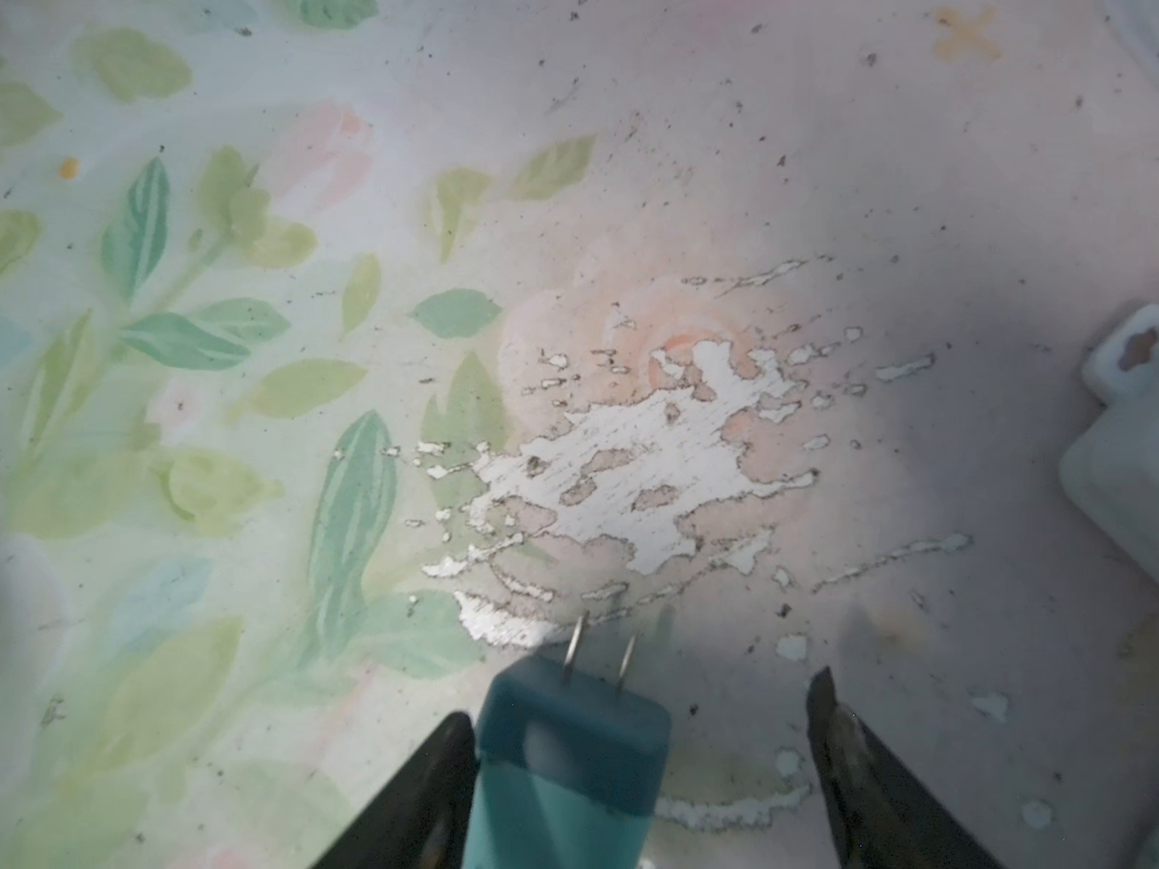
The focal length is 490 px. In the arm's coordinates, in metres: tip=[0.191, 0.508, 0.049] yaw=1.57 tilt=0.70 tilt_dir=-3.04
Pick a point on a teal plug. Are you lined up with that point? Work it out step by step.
Teal plug: pixel (572, 752)
Going straight down, the gripper lands at: (642, 717)
Gap right in the picture ≈ -0.014 m
Gap up in the picture ≈ -0.005 m
Picture right, in the arm's axes = (cos(yaw), sin(yaw)) = (cos(1.57), sin(1.57)) = (0.001, 1.000)
Picture up, in the arm's axes = (-sin(yaw), cos(yaw)) = (-1.000, 0.001)
Move = gap right × picture right + gap up × picture up = -0.014 × (0.001, 1.000) + (-0.005) × (-1.000, 0.001) = (0.005, -0.014) m
Goal = tip + move = (0.191, 0.508) + (0.005, -0.014) = (0.196, 0.494) m
Distance to move = √(0.005² + (-0.014)²) = 0.015 m
Lined up (within 0.02 m)? 0.015 < 0.02, so yes
